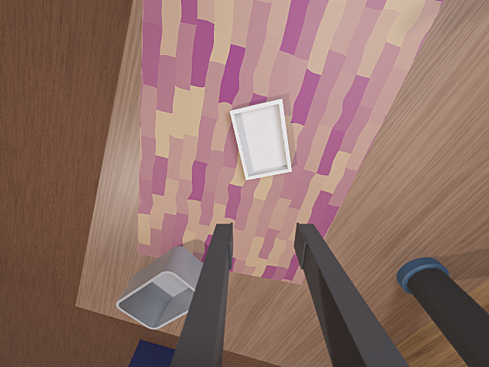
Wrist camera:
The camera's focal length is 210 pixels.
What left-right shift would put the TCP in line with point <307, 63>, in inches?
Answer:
right 3.0 inches
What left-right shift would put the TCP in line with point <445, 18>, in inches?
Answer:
right 9.5 inches
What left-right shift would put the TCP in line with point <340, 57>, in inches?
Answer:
right 4.7 inches
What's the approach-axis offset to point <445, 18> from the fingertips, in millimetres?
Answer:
233 millimetres
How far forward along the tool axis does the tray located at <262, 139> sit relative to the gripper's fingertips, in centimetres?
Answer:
23.8 centimetres
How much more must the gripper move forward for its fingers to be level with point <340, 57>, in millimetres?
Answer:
237 millimetres
